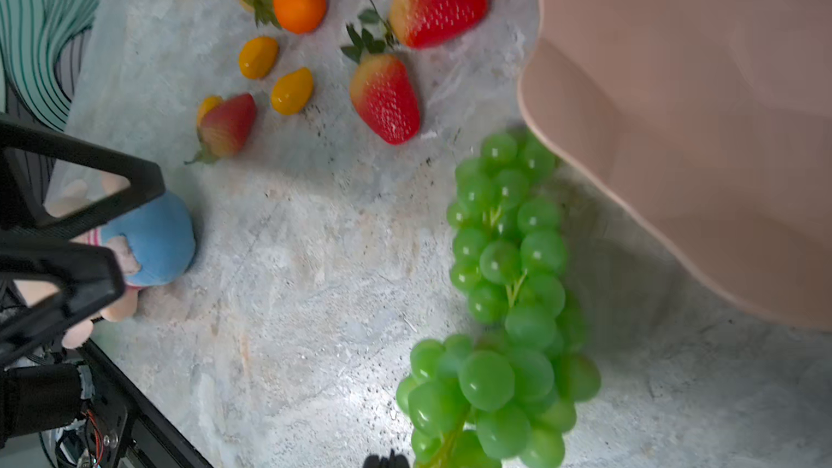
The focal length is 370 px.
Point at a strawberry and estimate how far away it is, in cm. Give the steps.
Pixel: (440, 5)
Edges: (389, 16), (488, 2)
Span in pixels = √((488 - 389)² + (16 - 2)²) = 100 px
True span ≈ 6.0 cm
Depth = focal length × true span / span in pixels = 370 × 6.0 / 100 = 22.2 cm
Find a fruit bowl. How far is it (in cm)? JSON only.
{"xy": [705, 85], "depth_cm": 16.6}
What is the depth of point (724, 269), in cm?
11.8
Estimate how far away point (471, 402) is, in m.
0.13
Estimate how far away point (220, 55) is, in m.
0.36
